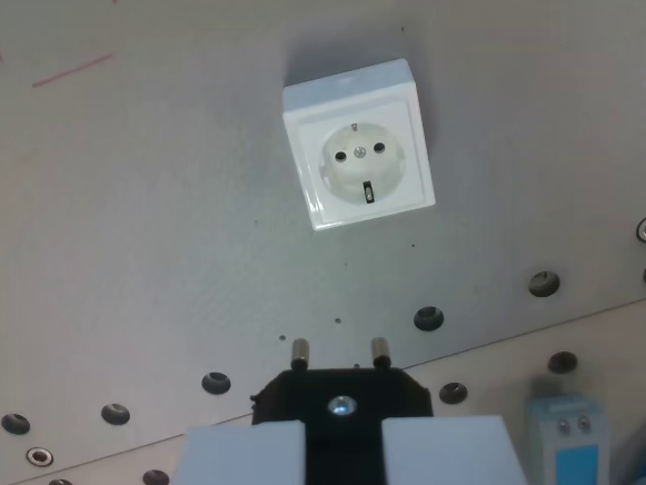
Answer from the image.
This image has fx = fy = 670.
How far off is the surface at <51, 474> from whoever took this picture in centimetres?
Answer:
45.9 centimeters
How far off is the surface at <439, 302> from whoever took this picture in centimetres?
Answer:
40.2 centimeters
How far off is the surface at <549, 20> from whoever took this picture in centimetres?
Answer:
33.1 centimeters
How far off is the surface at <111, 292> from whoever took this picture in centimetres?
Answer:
39.5 centimeters
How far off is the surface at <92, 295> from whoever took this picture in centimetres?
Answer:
39.6 centimeters
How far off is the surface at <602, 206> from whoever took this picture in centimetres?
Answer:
37.6 centimeters
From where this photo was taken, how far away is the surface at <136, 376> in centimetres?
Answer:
42.3 centimeters
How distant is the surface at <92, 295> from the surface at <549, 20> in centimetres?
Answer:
28.9 centimeters
